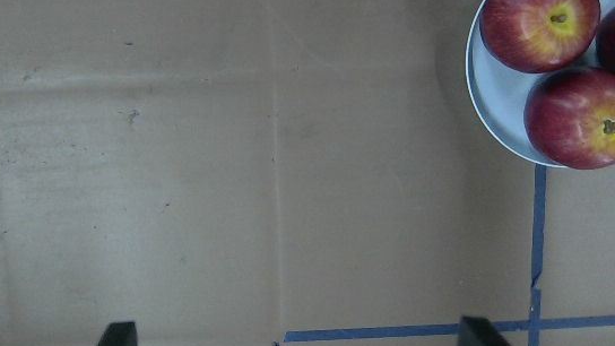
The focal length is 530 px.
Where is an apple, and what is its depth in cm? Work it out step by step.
Position in the image: (540, 15)
Opposite edges: (486, 1), (593, 37)
Size in pixels = sqrt((593 - 486)**2 + (37 - 1)**2) = 113 px
Actual size ~ 7.8 cm
Distance from the camera = focal length * actual size / size in pixels = 530 * 7.8 / 113 = 36.6 cm
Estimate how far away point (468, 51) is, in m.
0.427
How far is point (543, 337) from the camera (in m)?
0.484
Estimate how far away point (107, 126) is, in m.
0.449
